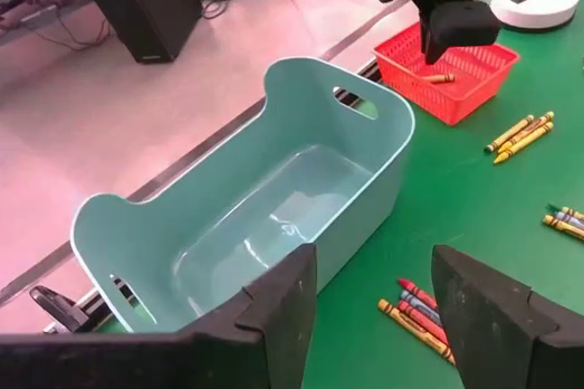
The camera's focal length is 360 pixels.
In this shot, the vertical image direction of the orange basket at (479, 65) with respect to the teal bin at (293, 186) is up.
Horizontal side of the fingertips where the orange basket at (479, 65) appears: right
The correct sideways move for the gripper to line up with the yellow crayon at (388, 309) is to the right.
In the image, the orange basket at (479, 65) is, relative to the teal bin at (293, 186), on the right.
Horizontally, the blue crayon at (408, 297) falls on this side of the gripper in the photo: right
